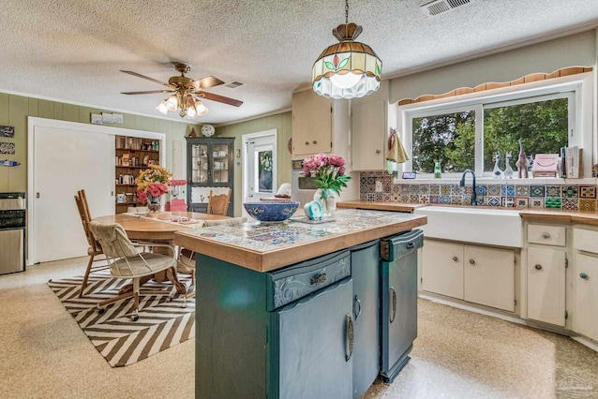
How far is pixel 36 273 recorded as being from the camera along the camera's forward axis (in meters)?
3.83

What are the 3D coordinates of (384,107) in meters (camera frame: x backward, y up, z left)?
(-3.46, 1.05, -0.98)

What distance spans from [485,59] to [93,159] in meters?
5.37

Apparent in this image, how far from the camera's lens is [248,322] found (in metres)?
1.04

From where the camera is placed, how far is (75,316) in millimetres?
2574

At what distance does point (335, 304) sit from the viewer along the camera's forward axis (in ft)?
3.98

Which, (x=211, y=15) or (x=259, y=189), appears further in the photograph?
(x=259, y=189)

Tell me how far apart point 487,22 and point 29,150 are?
17.9 ft

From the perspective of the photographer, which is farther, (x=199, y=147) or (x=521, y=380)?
(x=199, y=147)

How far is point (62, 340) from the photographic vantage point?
2.17m

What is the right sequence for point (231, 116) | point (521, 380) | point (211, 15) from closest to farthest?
point (521, 380) → point (211, 15) → point (231, 116)

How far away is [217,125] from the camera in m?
6.05

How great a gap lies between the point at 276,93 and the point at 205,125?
2.43 metres

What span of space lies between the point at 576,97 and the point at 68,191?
20.3 feet

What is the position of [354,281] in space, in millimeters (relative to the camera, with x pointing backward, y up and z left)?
(-1386, -375, -255)

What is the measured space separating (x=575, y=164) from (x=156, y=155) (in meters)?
6.09

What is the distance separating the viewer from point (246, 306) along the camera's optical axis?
3.43 feet

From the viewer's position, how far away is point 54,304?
2.81 metres

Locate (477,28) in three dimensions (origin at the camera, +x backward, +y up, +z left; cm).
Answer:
(-237, 134, -139)

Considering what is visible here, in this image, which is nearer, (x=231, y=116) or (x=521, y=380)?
(x=521, y=380)

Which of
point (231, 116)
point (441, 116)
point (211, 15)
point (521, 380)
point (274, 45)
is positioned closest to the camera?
point (521, 380)

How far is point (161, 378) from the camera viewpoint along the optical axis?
176 centimetres

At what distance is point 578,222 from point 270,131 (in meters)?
4.07
